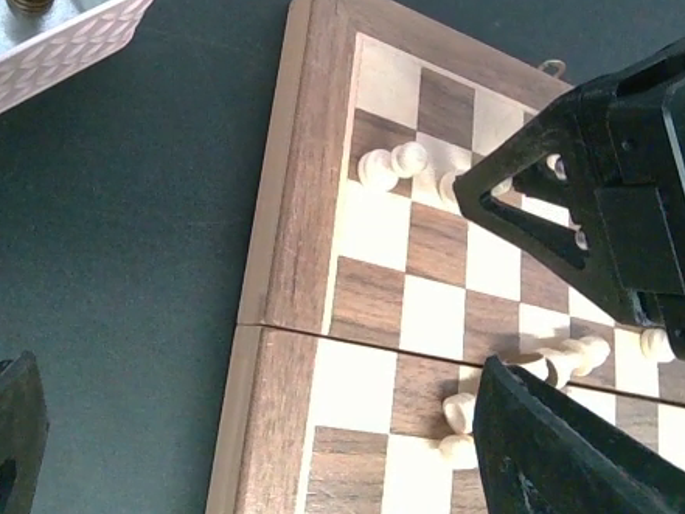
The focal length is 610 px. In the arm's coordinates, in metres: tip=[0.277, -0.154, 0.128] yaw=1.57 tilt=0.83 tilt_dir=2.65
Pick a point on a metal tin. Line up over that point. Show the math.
Metal tin: at (70, 27)
Spot straight below the gripper: (97, 369)
Gap right in the image: about -0.025 m
Gap up in the image: about 0.093 m
Image right, in the arm's axes = (cos(yaw), sin(yaw)) = (cos(1.57), sin(1.57)) = (0.001, 1.000)
Image up, in the arm's axes = (-sin(yaw), cos(yaw)) = (-1.000, 0.001)
Move = gap right * image right + gap up * image up = -0.025 * (0.001, 1.000) + 0.093 * (-1.000, 0.001) = (-0.093, -0.025) m
Goal = tip + move = (0.277, -0.154) + (-0.093, -0.025) = (0.184, -0.179) m
Length of the move = sqrt((-0.093)^2 + (-0.025)^2) = 0.096 m
Already lined up (within 0.02 m)? 0.096 >= 0.02, so no
